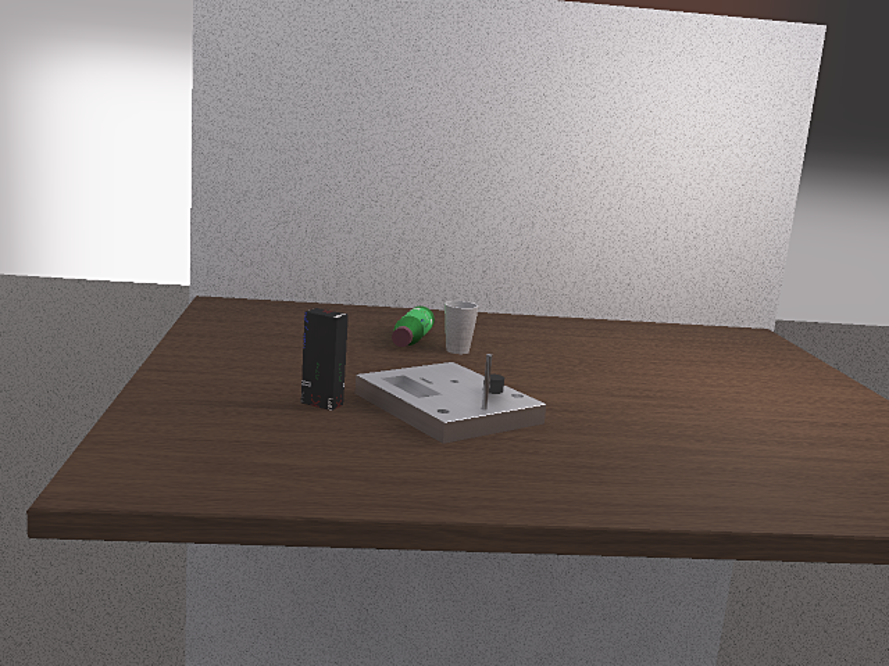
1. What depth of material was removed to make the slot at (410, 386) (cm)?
1.1 centimeters.
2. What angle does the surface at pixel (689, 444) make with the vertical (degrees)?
90°.
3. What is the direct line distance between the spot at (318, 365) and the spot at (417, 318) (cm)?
35.0 centimeters.
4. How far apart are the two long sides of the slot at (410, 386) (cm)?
3.6 centimeters.
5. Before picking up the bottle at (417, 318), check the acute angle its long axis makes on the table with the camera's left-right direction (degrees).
78°.
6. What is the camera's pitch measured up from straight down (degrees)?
76°.
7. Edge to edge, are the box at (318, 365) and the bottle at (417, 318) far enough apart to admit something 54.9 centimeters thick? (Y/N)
N.
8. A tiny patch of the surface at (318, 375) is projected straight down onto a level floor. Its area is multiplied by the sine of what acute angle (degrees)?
0°.
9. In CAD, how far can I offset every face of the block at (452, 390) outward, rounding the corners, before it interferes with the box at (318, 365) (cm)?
3.8 centimeters.
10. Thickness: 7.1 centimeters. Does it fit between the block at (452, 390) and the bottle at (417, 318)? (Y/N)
Y.
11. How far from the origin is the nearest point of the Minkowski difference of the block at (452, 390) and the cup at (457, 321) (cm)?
13.1 centimeters.
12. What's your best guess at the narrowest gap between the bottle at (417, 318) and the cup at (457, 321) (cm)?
3.7 centimeters.
